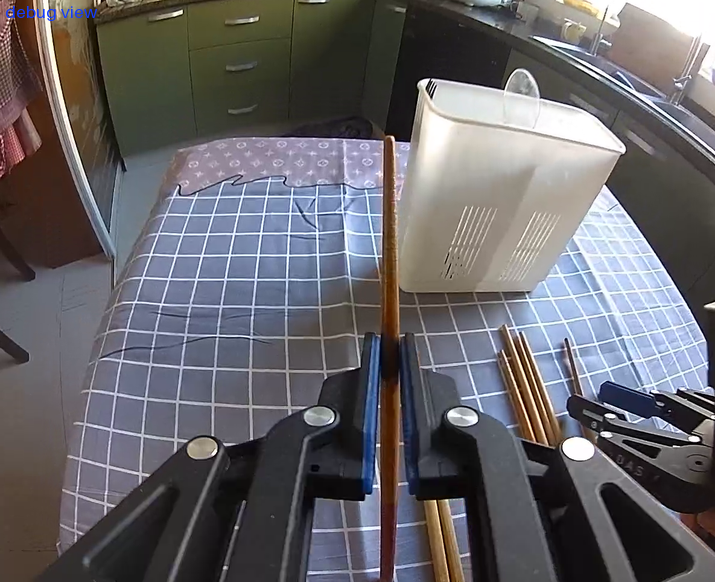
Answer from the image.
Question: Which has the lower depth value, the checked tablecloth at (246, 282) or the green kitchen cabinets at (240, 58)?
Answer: The checked tablecloth.

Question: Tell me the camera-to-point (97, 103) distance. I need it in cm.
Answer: Approximately 110.7 cm.

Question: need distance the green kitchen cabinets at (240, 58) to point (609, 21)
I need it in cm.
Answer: Approximately 157.7 cm.

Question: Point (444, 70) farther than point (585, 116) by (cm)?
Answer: Approximately 94.4 cm.

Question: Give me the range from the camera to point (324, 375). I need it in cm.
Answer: Approximately 25.3 cm.

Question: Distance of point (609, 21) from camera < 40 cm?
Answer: No.

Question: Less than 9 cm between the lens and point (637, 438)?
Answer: No.

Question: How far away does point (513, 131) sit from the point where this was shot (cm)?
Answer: Approximately 18.0 cm.

